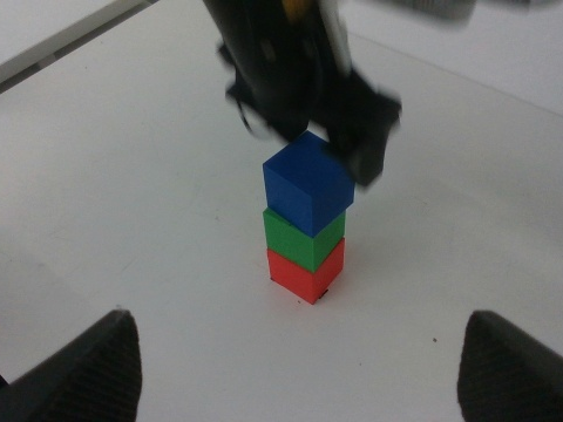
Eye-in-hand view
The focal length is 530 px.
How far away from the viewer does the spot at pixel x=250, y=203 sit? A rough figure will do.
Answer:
Roughly 22 inches.
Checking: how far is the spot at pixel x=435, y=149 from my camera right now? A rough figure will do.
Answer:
Roughly 24 inches.
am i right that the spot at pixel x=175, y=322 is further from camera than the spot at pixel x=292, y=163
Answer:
Yes.
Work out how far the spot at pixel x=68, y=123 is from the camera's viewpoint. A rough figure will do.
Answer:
Roughly 26 inches.
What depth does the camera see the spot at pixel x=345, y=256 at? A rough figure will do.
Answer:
Roughly 20 inches.
